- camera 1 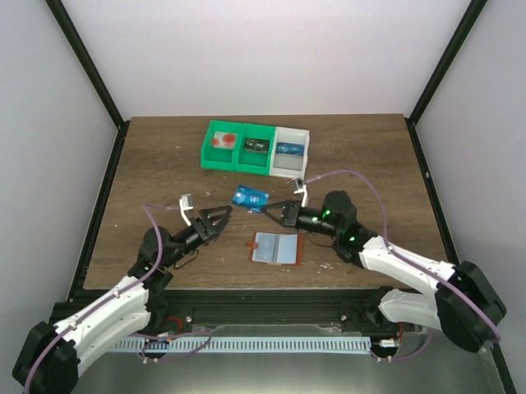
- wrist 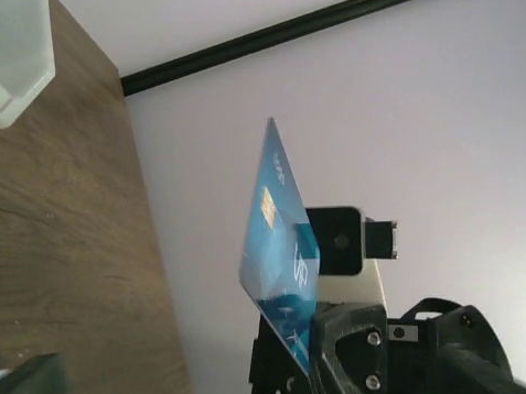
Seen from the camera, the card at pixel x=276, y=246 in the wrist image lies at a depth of 12.7 centimeters.
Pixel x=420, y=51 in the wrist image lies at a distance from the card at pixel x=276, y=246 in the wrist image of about 85.4 centimeters.
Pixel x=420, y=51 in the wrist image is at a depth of 86.7 centimeters.
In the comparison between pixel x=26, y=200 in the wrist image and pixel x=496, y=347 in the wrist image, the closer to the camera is pixel x=496, y=347 in the wrist image.
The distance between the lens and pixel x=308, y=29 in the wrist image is 90.0 centimeters.
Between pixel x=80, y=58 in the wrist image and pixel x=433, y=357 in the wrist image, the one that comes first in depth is pixel x=433, y=357 in the wrist image.
